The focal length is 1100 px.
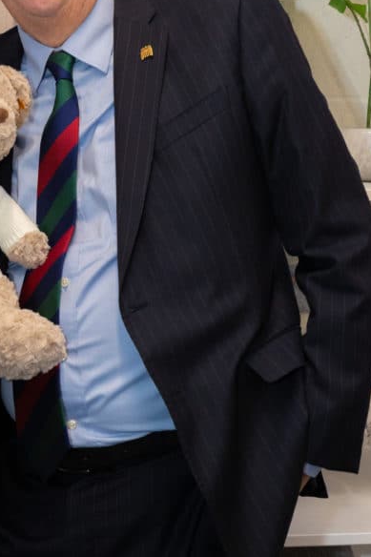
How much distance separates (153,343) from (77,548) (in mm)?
287

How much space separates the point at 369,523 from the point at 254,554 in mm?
459

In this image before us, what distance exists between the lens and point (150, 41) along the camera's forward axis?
1.32m

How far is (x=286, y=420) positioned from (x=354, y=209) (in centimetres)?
26

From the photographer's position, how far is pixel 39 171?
4.40 ft

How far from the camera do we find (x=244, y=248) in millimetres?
1319

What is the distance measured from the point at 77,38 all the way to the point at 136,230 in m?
0.27

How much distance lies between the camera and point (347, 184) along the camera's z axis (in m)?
1.33

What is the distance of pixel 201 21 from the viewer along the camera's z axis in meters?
1.34

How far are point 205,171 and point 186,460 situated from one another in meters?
0.34

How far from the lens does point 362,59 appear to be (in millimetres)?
2083

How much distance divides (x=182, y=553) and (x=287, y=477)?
16 centimetres

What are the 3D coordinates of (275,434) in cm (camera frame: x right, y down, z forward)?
(10, 18, 133)

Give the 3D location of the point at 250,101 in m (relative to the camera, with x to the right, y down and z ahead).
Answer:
(0.08, -0.21, 1.31)

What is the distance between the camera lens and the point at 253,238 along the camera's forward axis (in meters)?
1.33

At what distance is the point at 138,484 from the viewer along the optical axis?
1.36 meters

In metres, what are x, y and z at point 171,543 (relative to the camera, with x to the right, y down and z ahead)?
(-0.02, 0.32, 1.37)

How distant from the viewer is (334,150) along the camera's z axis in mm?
1314
